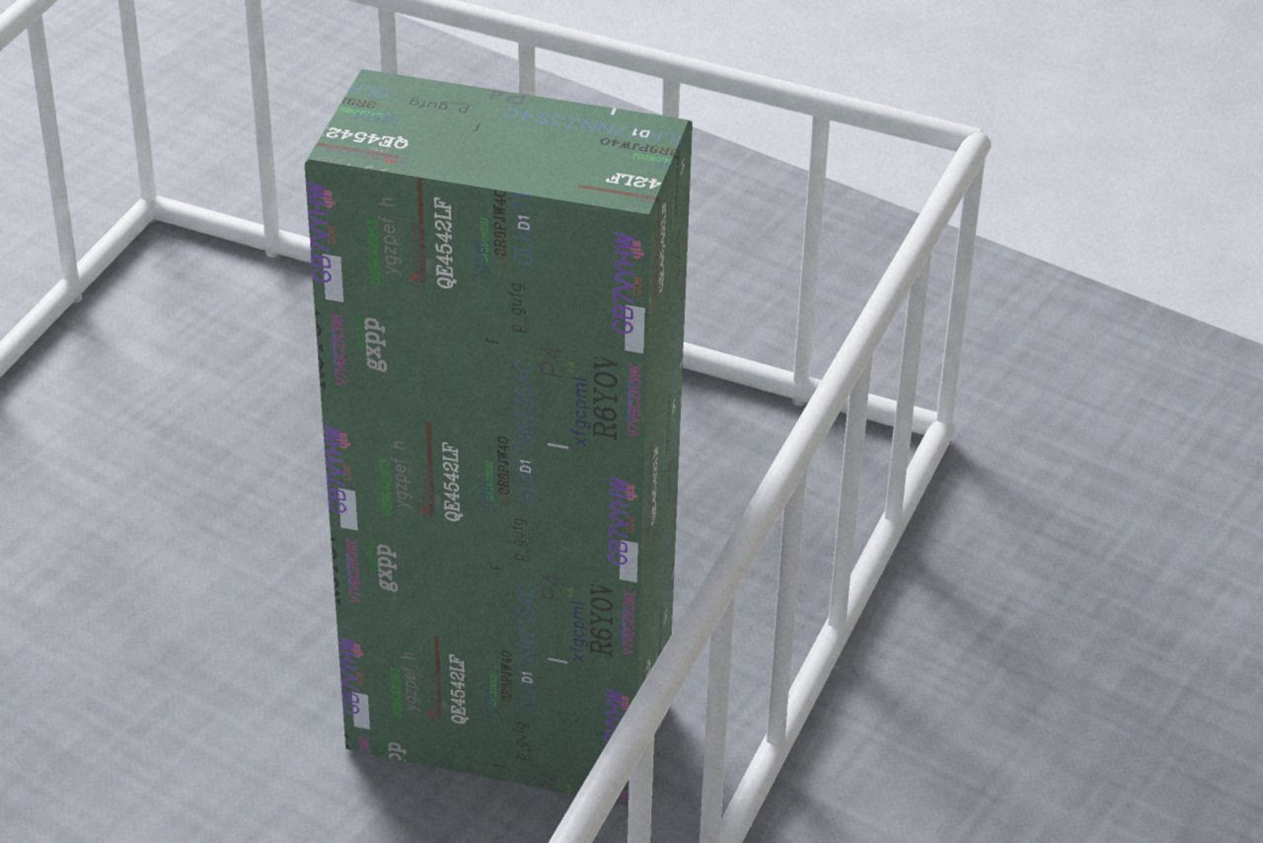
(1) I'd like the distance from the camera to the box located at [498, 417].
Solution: The camera is 63.0 cm from the box located at [498, 417].
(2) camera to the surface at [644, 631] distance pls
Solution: The surface at [644, 631] sits about 67.2 cm away.
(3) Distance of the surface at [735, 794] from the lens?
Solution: Maybe 70.0 cm.
